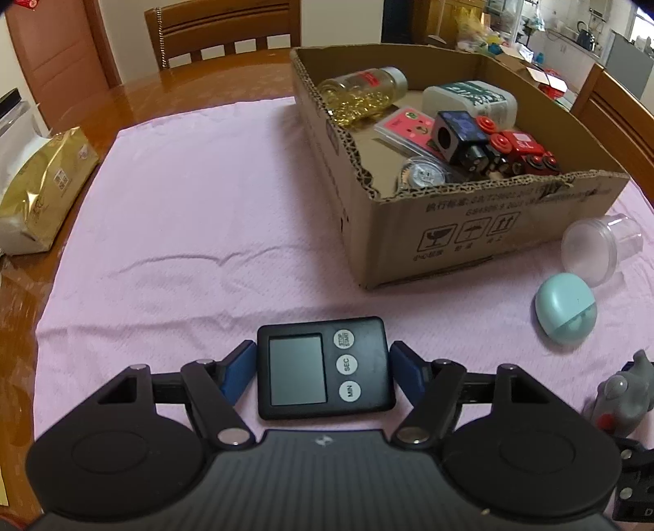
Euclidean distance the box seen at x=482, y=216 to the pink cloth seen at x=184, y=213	21 cm.
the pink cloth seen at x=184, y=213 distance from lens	22 cm.
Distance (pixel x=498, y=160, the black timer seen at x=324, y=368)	19 cm.
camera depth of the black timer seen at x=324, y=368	14 cm.
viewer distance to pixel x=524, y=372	8 cm.
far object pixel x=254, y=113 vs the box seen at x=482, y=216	Pixel x=254, y=113.
